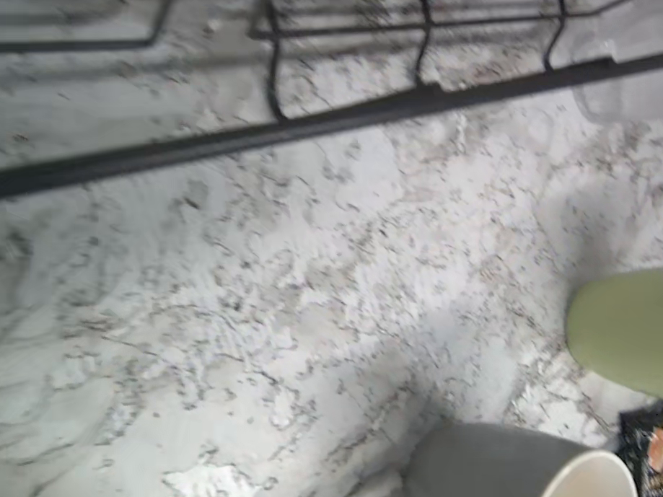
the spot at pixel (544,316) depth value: 30.3 centimetres
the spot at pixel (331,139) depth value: 24.4 centimetres
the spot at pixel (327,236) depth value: 24.1 centimetres
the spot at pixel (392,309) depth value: 25.5 centimetres
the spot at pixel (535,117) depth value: 30.2 centimetres
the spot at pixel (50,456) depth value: 19.5 centimetres
